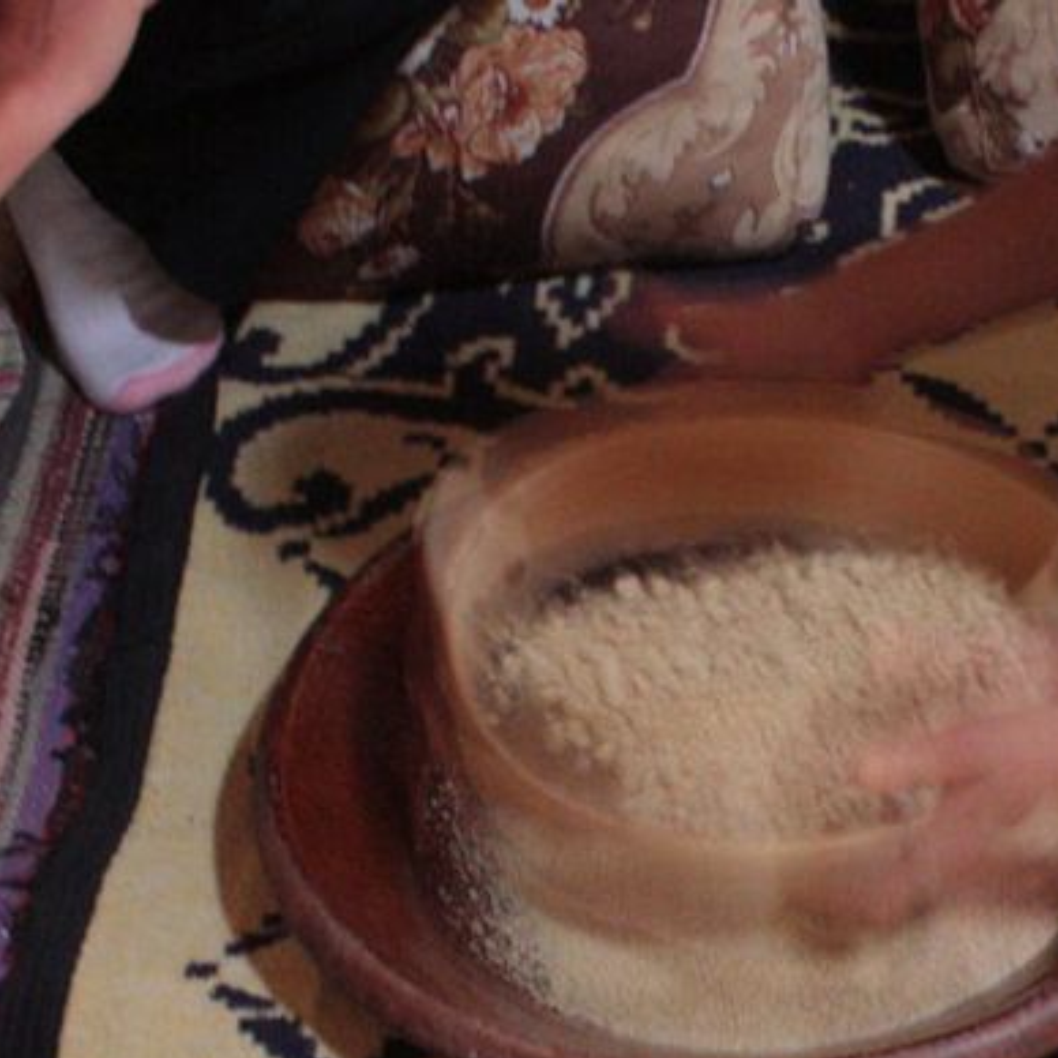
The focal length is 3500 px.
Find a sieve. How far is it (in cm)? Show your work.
Location: (693, 511)
Endpoints: (454, 773), (972, 440)
Size in pixels = √((972 − 454)² + (773 − 440)²) = 616 px
Physical size ≈ 28.7 cm
Depth = focal length × physical size / size in pixels = 3500 × 28.7 / 616 = 163.1 cm
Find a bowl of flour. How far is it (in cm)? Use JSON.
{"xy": [713, 748], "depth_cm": 149.9}
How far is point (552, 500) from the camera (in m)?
1.648
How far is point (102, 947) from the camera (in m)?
1.716
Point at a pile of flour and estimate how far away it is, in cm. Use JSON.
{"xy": [775, 767], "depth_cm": 149.0}
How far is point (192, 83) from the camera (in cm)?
195.8
